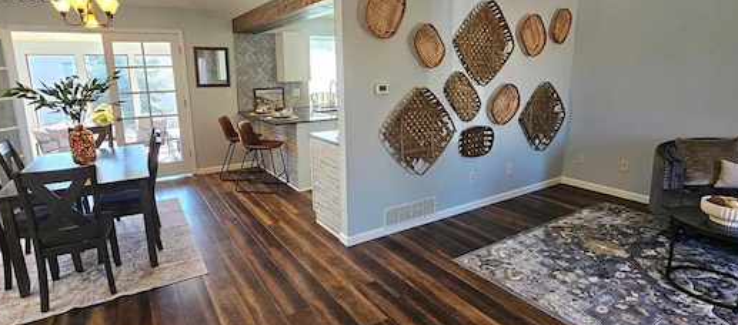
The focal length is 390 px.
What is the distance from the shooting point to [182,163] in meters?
5.30

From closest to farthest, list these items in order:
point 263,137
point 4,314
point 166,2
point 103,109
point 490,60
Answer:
1. point 4,314
2. point 103,109
3. point 490,60
4. point 166,2
5. point 263,137

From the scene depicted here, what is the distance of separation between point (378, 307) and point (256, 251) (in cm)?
119

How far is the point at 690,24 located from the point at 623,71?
66 centimetres

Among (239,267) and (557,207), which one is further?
(557,207)

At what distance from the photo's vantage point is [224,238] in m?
3.28

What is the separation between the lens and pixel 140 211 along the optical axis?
2764 mm

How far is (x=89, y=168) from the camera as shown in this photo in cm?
210

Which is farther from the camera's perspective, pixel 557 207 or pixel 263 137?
pixel 263 137

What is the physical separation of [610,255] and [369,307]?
1.92 m

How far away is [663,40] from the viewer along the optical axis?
155 inches

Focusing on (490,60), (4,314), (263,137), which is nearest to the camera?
(4,314)

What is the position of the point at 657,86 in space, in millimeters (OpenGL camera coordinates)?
(2850, 763, -4041)

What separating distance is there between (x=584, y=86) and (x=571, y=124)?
46 cm

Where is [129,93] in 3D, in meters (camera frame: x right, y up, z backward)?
(-3.12, 0.90, -4.82)

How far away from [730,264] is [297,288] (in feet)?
9.88

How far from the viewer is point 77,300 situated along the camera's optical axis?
2345mm

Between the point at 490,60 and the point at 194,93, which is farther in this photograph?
the point at 194,93

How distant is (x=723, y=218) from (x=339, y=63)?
2.59 m

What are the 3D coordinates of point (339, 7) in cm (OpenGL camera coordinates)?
(-23, 113, -278)

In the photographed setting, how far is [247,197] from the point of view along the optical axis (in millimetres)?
4380

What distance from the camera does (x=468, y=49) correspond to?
3558 millimetres

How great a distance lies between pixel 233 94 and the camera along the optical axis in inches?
215
